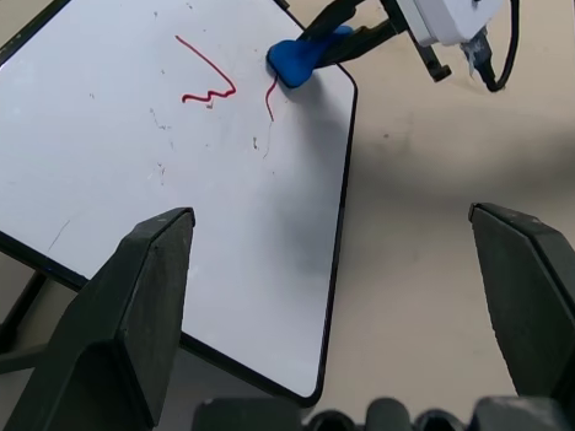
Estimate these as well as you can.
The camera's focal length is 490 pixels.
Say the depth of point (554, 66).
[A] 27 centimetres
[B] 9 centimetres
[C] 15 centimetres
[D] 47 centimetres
D
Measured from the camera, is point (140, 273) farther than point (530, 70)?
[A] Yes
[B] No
B
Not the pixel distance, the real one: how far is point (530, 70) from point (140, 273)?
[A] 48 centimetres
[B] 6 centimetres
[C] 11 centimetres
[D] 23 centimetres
A
